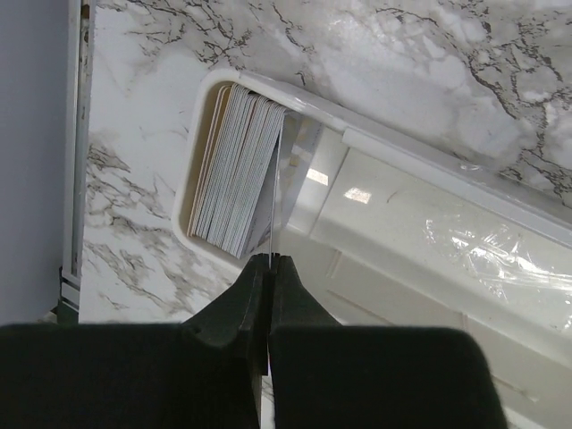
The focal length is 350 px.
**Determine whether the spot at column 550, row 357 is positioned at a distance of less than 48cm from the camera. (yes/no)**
Yes

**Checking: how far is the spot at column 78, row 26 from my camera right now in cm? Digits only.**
25.3

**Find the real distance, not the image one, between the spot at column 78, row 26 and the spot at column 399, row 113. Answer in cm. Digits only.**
23.8

